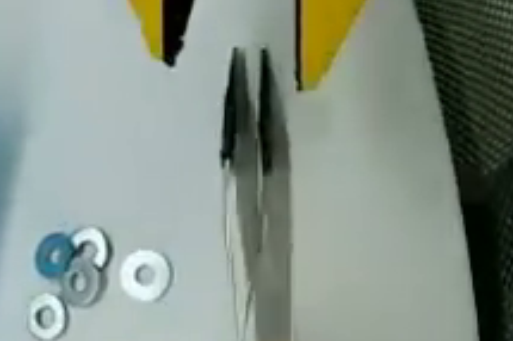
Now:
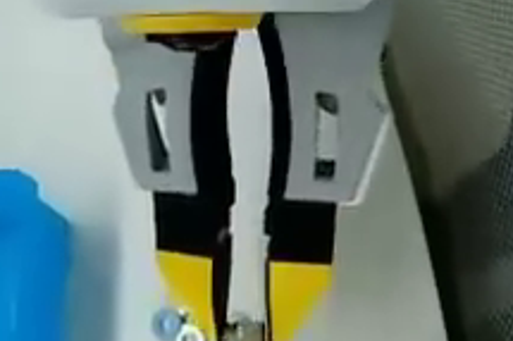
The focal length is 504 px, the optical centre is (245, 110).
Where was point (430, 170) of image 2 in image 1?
[463, 75]
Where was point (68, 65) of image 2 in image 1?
out of view
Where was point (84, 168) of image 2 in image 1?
[6, 53]
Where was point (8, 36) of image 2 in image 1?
out of view
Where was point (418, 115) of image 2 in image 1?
[446, 2]
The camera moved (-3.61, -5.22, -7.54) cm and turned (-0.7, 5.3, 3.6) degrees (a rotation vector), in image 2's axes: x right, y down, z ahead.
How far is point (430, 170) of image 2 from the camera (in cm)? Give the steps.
In image 1: (463, 75)
Lens distortion: too large to triangulate
Depth ≈ 25.8 cm
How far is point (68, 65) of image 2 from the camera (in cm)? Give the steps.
In image 1: out of view, so can't triangulate
Depth ≈ 30.2 cm
